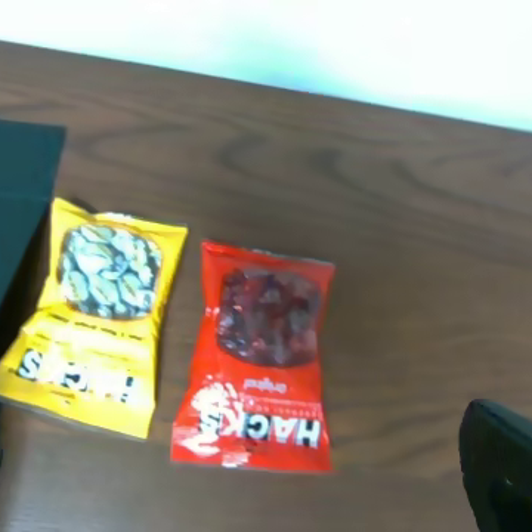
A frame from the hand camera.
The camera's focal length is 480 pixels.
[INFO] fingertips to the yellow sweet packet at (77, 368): 272mm.
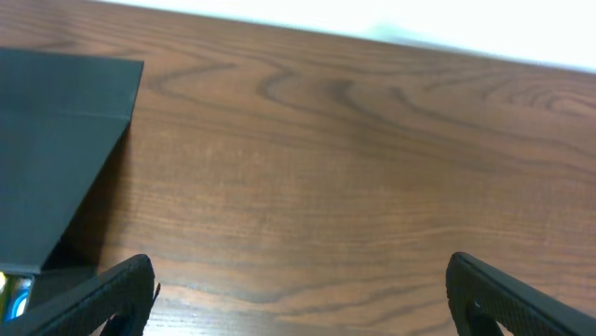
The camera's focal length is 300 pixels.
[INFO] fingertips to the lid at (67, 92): 402mm.
